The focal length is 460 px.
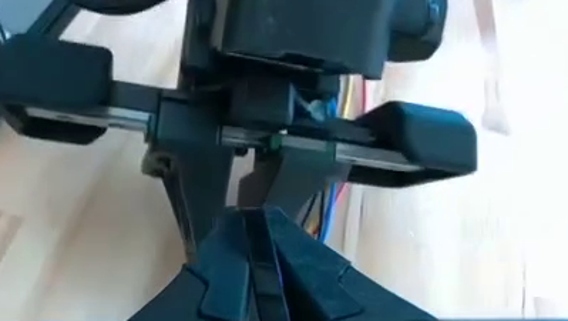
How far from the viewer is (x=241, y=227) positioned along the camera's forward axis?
90mm

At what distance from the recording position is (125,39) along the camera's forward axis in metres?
0.274

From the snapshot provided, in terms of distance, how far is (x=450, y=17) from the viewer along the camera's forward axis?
14.28 inches

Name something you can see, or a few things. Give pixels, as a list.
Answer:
- zip tie (258, 271)

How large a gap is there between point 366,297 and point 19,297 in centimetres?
17.2

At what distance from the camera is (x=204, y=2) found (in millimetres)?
161

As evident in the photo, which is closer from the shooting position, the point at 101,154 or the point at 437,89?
the point at 101,154

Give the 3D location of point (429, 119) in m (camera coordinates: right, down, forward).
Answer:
(0.057, -0.017, 0.193)

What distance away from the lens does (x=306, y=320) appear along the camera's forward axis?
6.7 cm

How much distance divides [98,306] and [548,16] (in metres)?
0.394

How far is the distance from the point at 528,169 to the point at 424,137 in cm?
13.9

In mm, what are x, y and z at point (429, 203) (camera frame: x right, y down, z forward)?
(77, 23, 262)

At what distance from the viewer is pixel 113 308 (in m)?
0.189

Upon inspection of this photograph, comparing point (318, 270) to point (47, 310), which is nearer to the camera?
point (318, 270)

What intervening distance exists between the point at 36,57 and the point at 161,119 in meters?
0.047

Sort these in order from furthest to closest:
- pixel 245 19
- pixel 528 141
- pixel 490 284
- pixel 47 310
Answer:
pixel 528 141
pixel 490 284
pixel 47 310
pixel 245 19

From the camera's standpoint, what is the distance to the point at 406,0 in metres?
0.163

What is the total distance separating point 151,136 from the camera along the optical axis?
0.163 m
